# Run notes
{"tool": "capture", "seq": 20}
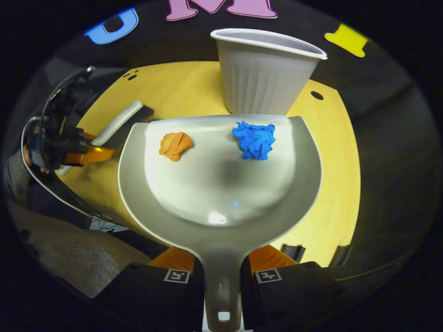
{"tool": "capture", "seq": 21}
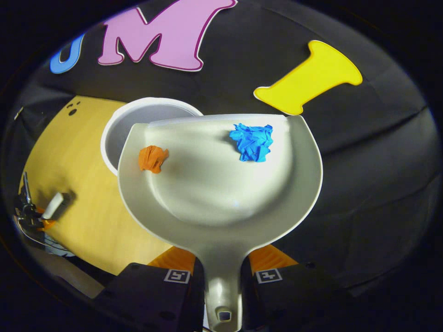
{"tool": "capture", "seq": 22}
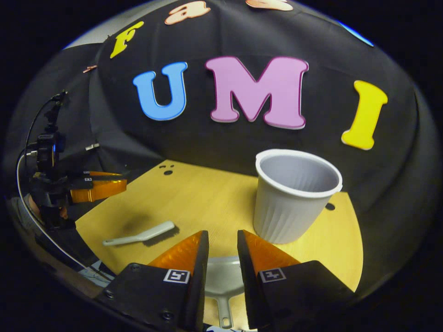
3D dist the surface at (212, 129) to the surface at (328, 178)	48.9 centimeters
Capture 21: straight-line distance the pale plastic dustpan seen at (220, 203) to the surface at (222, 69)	33.9 centimeters
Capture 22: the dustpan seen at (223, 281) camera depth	24.3 centimeters
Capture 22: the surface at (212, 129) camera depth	61.6 centimeters
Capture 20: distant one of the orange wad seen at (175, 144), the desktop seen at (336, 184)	The desktop
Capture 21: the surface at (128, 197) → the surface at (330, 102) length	47.7 centimeters
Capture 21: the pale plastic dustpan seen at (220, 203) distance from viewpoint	15.5 centimeters
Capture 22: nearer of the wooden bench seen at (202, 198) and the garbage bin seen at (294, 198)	The garbage bin
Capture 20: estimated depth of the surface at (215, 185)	16.0 centimeters
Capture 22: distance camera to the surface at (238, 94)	47.7 centimeters
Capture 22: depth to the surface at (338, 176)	26.0 centimeters
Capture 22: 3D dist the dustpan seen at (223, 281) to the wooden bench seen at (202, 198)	36.6 centimeters
